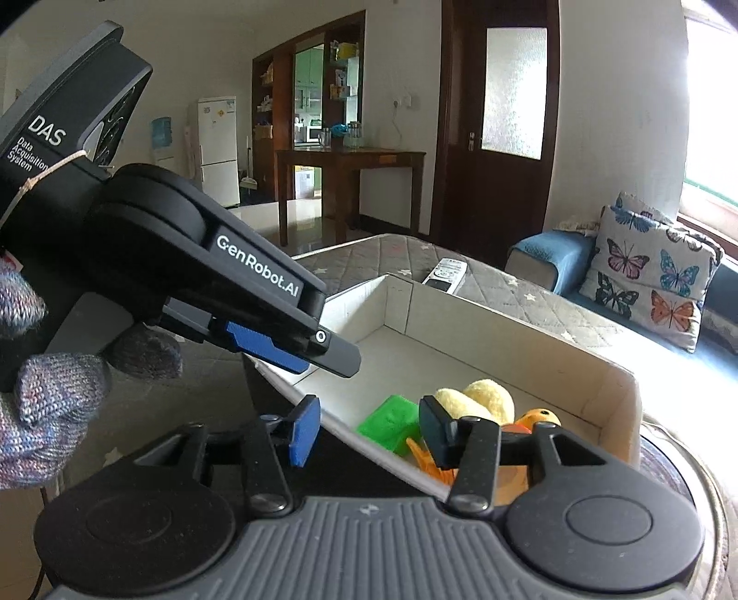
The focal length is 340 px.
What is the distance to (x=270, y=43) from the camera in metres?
3.133

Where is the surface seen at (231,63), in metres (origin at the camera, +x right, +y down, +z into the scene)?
(-1.777, -3.344, 3.287)

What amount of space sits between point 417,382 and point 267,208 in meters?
3.855

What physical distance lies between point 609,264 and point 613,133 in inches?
30.65

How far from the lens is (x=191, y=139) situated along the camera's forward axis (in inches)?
133.50

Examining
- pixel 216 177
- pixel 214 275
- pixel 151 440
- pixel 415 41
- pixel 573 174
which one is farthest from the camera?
pixel 216 177

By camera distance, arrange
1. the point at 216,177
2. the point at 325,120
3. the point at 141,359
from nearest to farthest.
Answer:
the point at 141,359 < the point at 325,120 < the point at 216,177

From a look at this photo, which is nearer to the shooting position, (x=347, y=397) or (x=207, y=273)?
(x=207, y=273)

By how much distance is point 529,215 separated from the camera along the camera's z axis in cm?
201.8

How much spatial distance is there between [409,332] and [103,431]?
33.9 cm

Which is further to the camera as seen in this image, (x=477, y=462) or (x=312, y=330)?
(x=312, y=330)

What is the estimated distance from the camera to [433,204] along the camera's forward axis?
240.5cm

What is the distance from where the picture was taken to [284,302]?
108 millimetres

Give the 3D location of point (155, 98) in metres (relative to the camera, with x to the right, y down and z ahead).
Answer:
(-2.549, -2.650, 2.886)

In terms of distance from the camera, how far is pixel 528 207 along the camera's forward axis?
6.575ft

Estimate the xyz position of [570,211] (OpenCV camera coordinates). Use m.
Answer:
(1.146, -0.608, 1.626)

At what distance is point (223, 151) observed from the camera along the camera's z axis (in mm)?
3530

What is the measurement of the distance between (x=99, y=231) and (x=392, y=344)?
318 millimetres

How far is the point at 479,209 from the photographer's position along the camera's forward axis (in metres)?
2.279

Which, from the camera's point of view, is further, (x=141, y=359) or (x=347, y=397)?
(x=347, y=397)

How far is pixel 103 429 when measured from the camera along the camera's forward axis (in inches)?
9.54

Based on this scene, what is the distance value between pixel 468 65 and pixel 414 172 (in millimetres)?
968

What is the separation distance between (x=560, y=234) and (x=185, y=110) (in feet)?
14.038
